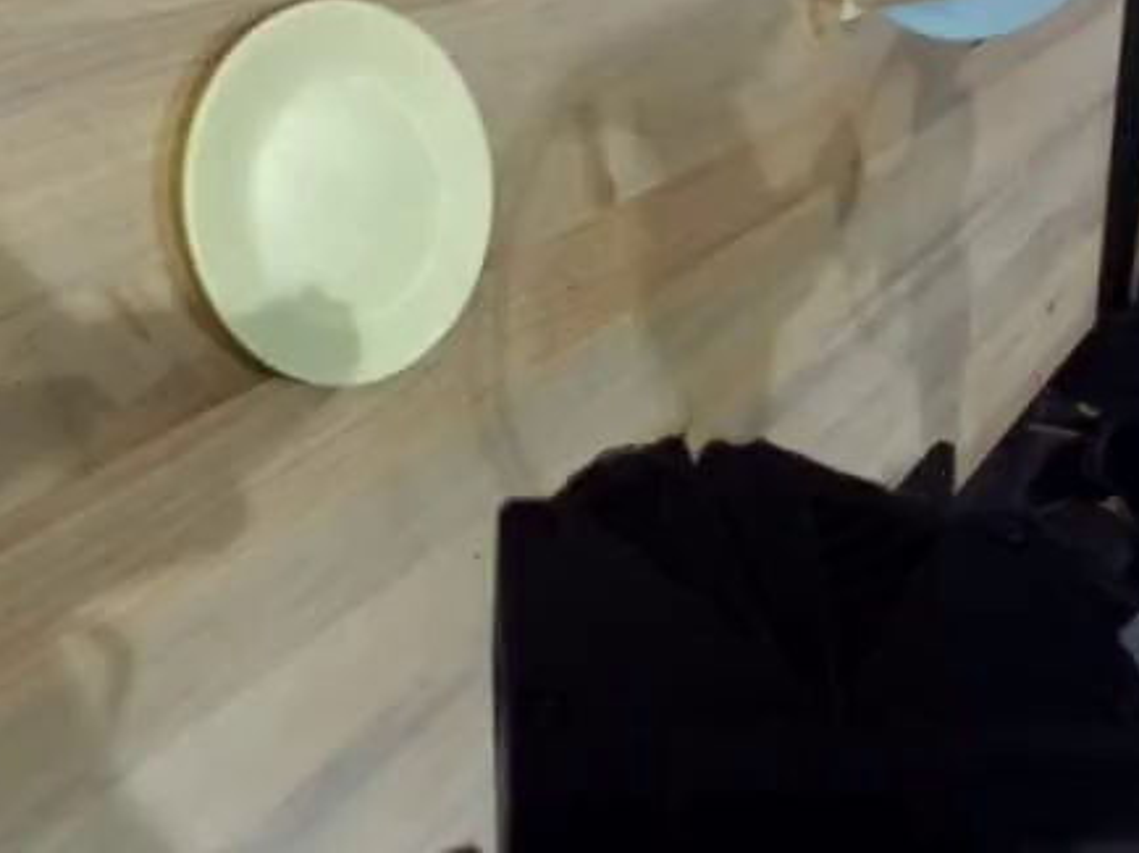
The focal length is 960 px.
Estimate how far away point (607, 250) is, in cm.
39.4
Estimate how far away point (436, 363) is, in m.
0.34
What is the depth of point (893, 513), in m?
0.17
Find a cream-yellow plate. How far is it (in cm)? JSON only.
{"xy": [334, 174], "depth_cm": 28.8}
